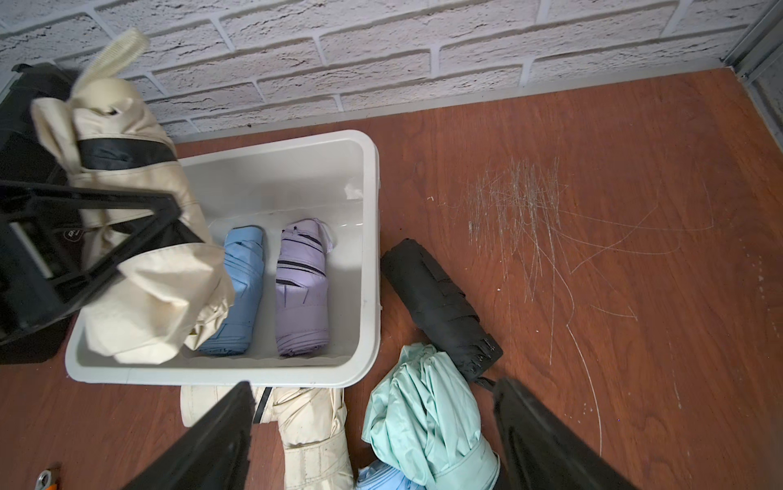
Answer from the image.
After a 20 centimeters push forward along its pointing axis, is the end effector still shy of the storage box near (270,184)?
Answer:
Yes
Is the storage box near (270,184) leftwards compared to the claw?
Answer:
Yes
